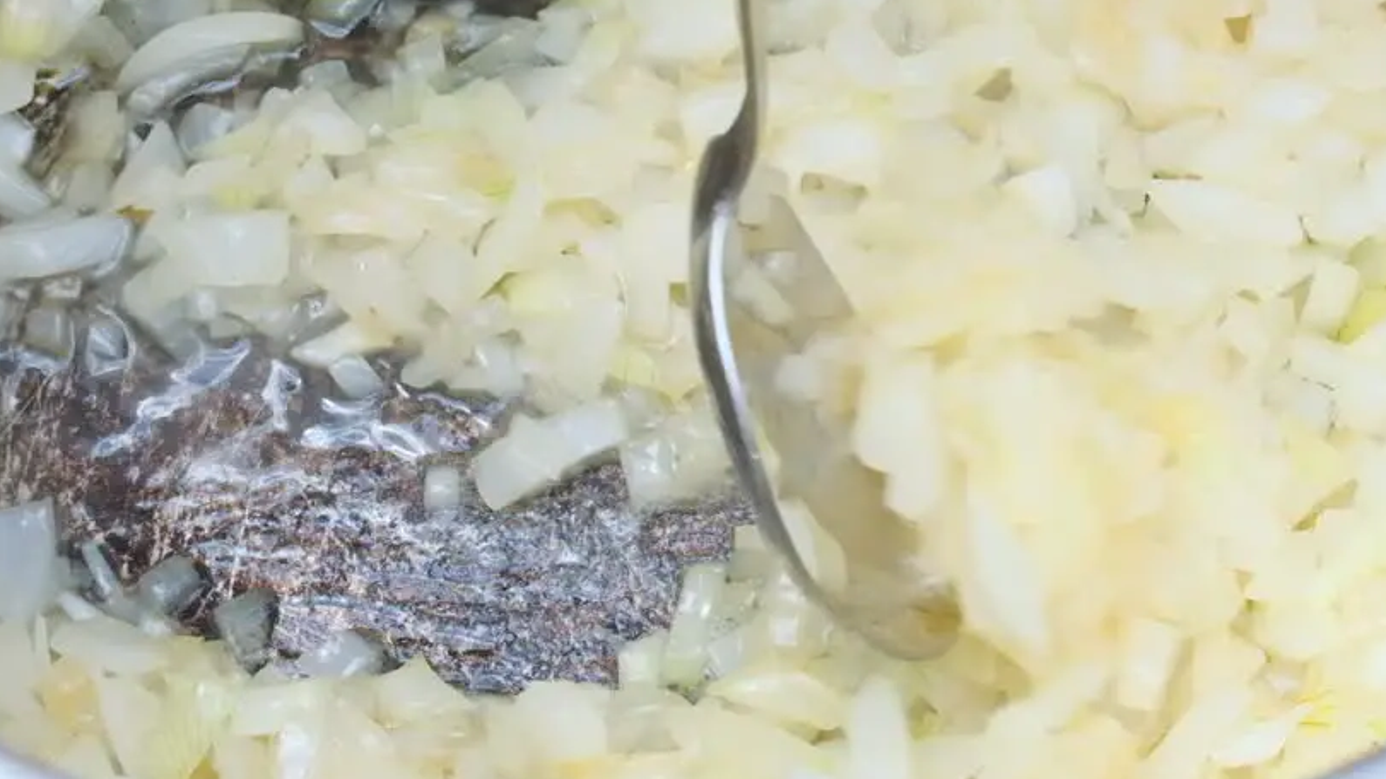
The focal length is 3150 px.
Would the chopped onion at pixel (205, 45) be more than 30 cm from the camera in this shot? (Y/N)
Y
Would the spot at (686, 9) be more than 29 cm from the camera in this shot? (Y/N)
Y
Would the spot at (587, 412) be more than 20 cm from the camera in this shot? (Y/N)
Y
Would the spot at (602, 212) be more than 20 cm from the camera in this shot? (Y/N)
Y
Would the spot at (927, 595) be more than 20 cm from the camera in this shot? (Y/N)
Y
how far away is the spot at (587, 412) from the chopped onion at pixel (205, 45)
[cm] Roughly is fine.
roughly 7 cm
